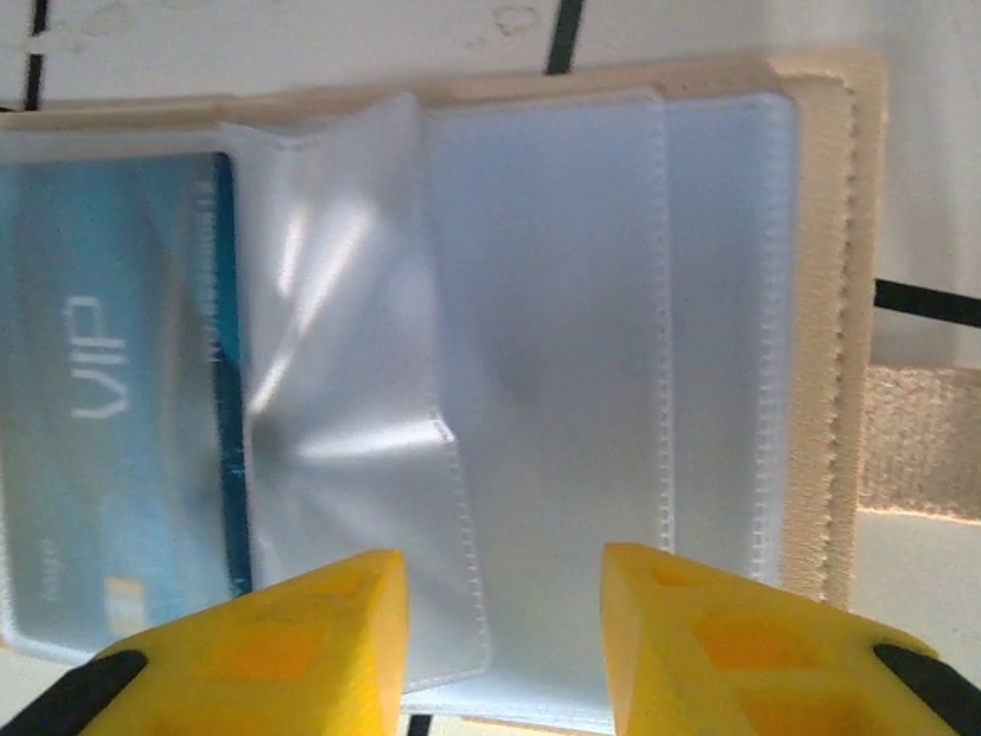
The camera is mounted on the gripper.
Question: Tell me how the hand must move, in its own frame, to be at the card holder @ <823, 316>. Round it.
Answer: 4 cm to the right, 3 cm up, 2 cm forward.

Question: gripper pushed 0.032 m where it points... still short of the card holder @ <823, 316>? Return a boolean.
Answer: False

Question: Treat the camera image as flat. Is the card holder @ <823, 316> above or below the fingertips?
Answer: Above.

